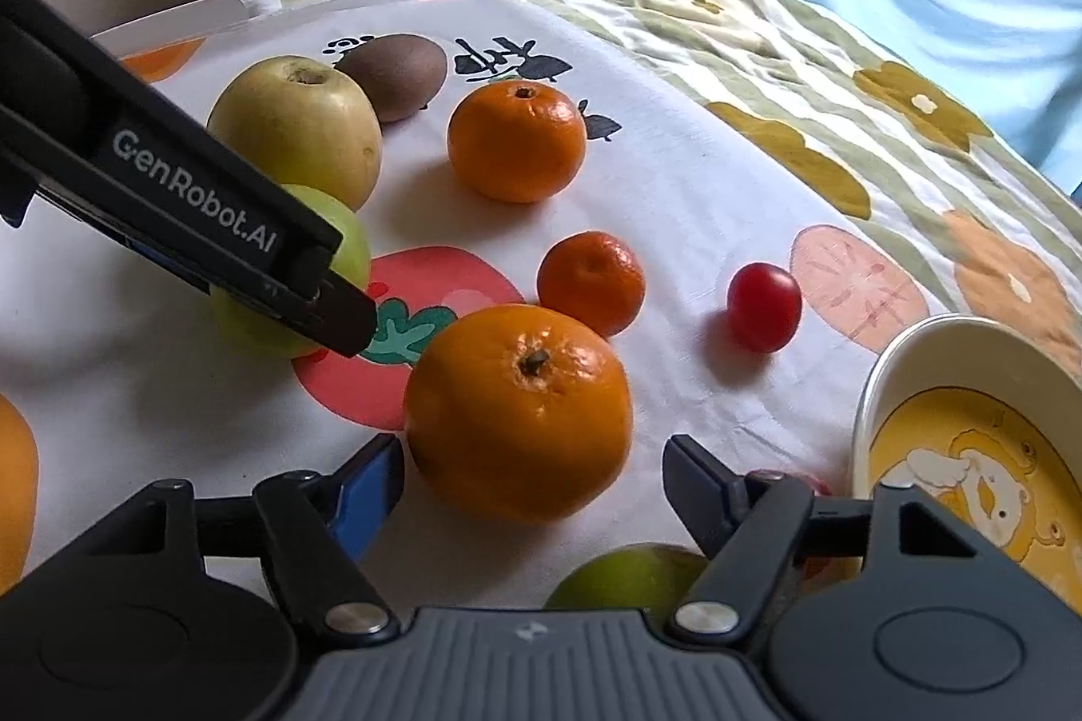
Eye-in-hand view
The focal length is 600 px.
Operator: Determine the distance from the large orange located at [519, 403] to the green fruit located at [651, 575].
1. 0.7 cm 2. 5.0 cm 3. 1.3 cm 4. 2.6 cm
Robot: 2.
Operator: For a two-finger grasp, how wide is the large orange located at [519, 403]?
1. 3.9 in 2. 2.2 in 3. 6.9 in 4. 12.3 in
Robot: 2.
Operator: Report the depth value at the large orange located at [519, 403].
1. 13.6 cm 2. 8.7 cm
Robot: 1.
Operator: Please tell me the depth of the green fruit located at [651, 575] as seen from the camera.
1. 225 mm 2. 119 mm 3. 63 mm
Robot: 2.
